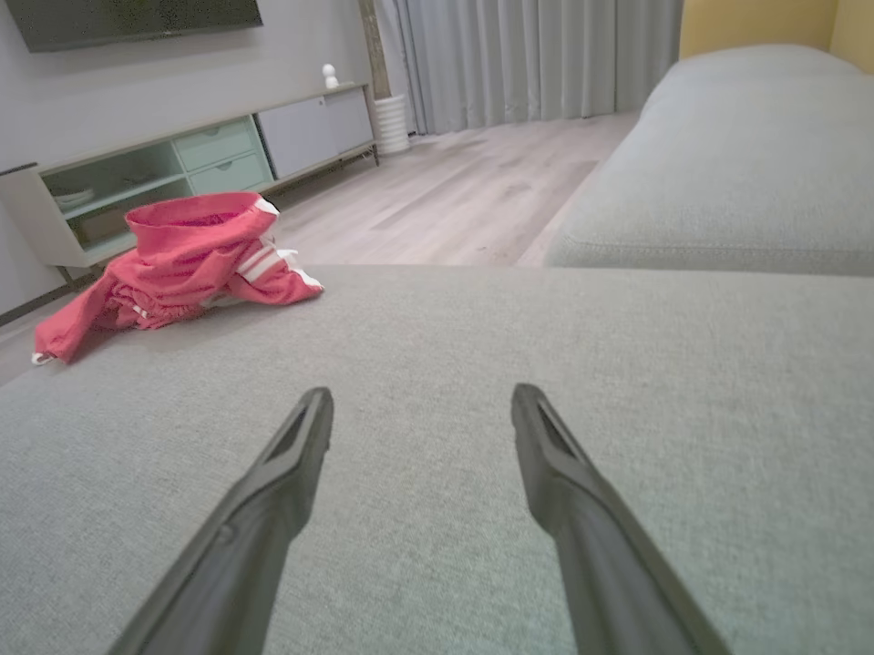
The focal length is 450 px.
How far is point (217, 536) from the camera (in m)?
0.068
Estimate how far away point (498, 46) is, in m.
3.263
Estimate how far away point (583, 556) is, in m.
0.068
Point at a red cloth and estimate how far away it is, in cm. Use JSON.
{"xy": [206, 260], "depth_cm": 37.7}
